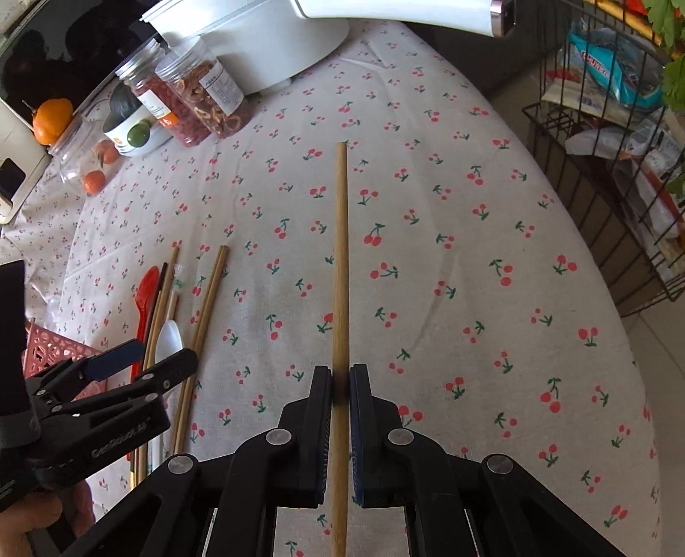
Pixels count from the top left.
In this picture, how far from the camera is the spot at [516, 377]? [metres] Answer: around 0.15m
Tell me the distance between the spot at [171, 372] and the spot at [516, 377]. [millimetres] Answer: around 202mm
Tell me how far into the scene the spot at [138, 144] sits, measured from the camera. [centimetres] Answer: around 30cm
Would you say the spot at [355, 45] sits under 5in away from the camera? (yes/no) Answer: no
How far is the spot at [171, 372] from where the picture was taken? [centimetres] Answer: around 17cm
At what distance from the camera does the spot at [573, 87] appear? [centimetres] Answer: around 24cm
